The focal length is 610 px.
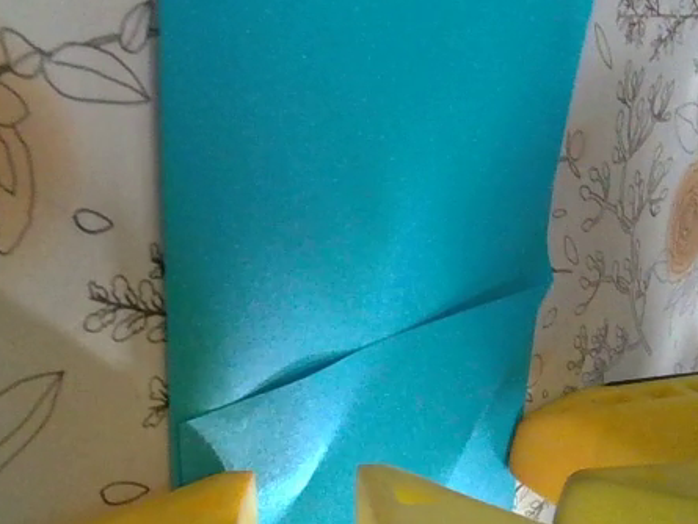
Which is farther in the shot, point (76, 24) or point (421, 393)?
point (421, 393)

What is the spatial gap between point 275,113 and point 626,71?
0.11 meters

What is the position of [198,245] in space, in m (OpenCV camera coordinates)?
(-0.020, -0.002, 0.079)

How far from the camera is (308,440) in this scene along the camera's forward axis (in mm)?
101

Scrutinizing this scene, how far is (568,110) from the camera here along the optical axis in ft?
0.46

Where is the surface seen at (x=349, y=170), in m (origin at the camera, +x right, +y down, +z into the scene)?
(0.000, -0.014, 0.095)

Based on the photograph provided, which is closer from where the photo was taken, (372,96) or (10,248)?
(10,248)

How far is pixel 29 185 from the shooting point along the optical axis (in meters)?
0.06

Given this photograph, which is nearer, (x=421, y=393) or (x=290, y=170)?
(x=290, y=170)

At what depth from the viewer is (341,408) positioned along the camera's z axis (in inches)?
4.14

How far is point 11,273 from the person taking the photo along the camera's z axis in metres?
0.06

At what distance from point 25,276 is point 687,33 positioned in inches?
7.21

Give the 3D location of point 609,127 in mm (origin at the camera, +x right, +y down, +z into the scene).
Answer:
(64, -33, 156)

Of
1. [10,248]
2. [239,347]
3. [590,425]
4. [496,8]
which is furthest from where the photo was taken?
[590,425]

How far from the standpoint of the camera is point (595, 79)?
146mm

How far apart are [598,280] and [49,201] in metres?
0.15

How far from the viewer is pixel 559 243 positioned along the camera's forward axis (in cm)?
15.0

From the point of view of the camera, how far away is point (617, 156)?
0.535ft

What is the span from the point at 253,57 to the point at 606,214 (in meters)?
0.12

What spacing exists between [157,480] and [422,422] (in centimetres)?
5.9

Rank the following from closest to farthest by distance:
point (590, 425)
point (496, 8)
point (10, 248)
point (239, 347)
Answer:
point (10, 248) → point (239, 347) → point (496, 8) → point (590, 425)

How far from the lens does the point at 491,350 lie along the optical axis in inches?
5.38
